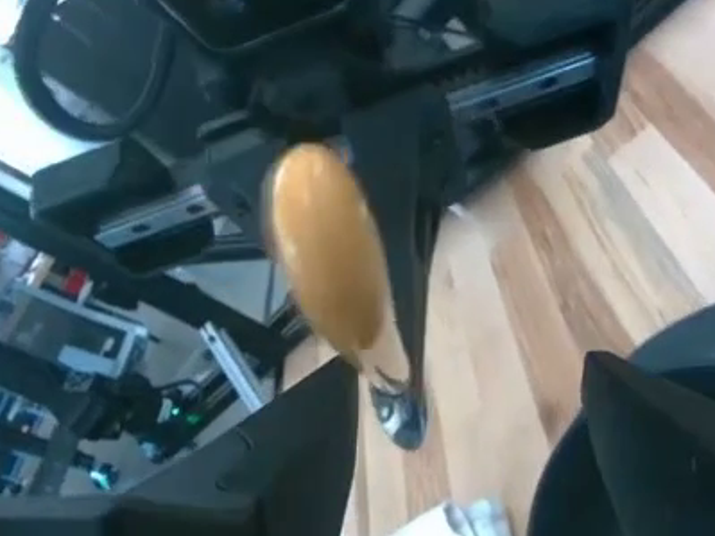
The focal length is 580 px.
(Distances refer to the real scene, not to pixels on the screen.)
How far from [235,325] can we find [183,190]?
0.54 metres

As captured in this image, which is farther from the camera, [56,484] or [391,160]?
[56,484]

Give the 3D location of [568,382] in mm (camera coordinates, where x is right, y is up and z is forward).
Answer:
(144, -78, 384)

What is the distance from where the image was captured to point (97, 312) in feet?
10.57

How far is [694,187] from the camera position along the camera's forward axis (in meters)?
0.38

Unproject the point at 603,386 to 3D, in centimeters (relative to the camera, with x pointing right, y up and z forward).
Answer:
(4.1, -2.0, 9.3)

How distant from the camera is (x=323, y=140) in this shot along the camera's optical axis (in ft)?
0.60

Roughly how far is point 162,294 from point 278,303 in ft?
0.47

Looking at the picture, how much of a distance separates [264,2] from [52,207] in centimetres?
8.5

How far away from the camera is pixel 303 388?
0.09 m

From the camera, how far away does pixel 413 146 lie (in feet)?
0.52

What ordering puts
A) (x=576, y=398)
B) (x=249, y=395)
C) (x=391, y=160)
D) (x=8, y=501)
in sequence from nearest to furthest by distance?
(x=8, y=501), (x=391, y=160), (x=576, y=398), (x=249, y=395)

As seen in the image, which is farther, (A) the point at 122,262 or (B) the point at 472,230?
(B) the point at 472,230

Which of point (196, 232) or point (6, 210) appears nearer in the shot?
point (196, 232)

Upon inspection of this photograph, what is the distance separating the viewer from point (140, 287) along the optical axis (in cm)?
67.3

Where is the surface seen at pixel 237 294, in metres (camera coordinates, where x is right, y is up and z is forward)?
(-0.143, -0.033, 0.727)

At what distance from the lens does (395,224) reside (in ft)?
0.53

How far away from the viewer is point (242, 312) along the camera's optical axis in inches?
28.57

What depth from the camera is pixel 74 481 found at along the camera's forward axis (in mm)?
3630

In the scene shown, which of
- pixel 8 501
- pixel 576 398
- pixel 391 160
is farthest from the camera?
pixel 576 398

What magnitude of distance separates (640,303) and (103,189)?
0.33 meters

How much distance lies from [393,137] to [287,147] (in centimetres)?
3.1

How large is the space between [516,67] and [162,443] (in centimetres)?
81.3
